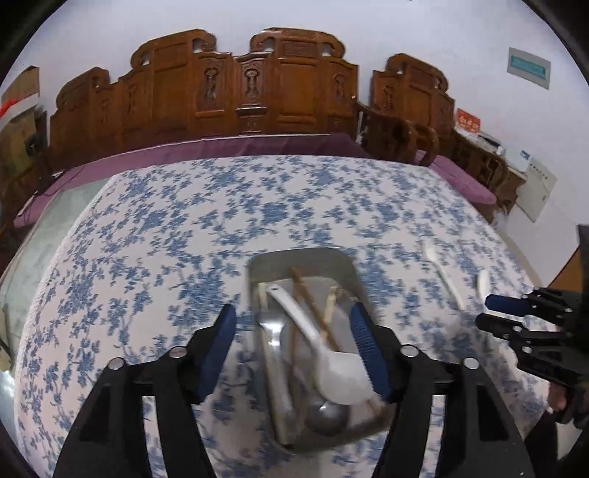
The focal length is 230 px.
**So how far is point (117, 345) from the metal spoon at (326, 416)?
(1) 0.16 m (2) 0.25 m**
(2) 0.25 m

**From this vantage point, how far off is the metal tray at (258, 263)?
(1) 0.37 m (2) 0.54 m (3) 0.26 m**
(3) 0.26 m

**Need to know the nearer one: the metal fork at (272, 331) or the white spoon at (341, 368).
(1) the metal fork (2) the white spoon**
(2) the white spoon

